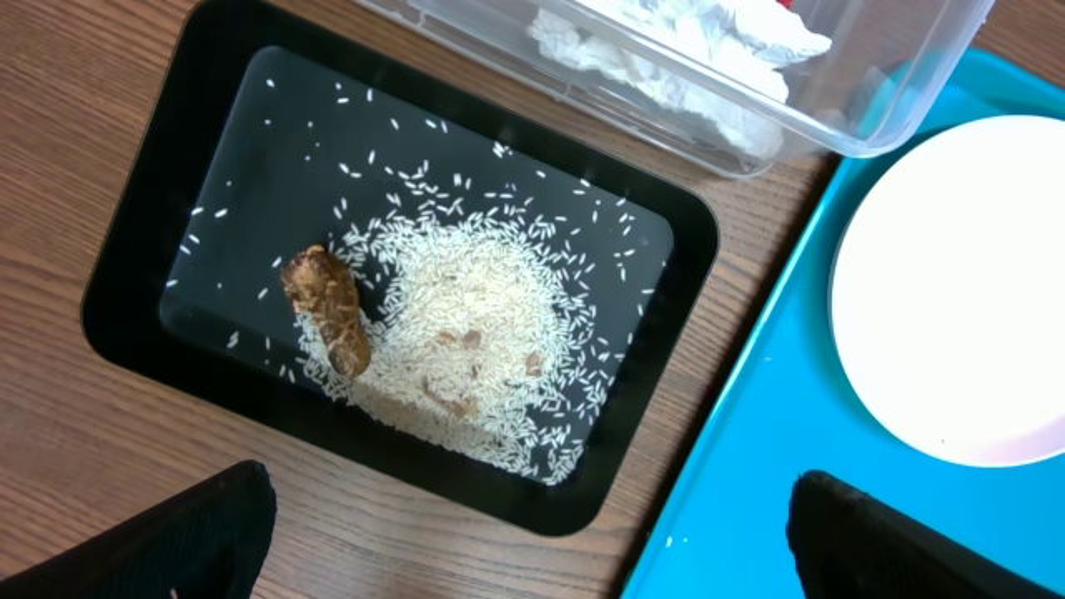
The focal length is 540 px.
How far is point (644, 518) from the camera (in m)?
0.314
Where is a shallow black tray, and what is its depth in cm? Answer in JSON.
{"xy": [235, 27], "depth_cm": 26.0}
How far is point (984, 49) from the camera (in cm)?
29.3
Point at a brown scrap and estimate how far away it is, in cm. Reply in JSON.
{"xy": [317, 277], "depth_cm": 26.9}
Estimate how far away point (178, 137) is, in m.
0.263
